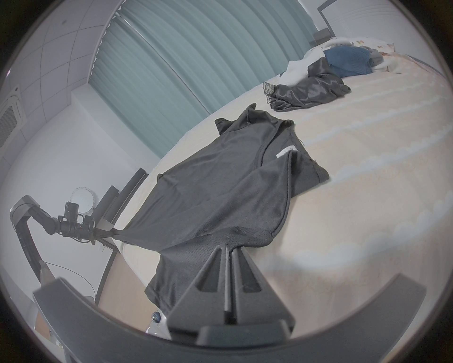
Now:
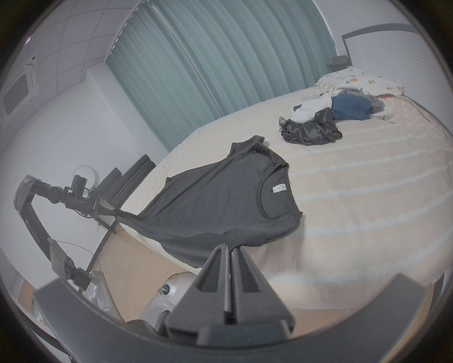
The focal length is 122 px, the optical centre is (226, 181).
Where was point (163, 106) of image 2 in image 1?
[150, 116]
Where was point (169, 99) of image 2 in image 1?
[154, 108]
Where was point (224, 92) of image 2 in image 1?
[208, 90]
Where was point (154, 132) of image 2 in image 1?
[146, 144]
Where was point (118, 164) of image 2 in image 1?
[114, 182]
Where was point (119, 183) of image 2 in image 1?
[118, 200]
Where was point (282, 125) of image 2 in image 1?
[269, 93]
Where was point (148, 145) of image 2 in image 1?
[142, 158]
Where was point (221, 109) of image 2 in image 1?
[207, 108]
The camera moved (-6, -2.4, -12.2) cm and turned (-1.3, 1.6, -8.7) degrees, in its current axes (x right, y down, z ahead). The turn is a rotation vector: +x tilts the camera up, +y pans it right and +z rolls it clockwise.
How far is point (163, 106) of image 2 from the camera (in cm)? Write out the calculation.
In image 1: (150, 116)
Lens distortion: too large to triangulate
Estimated depth ≈ 181.6 cm
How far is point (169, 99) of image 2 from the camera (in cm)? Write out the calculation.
In image 1: (154, 108)
Lens distortion: too large to triangulate
Estimated depth ≈ 168.8 cm
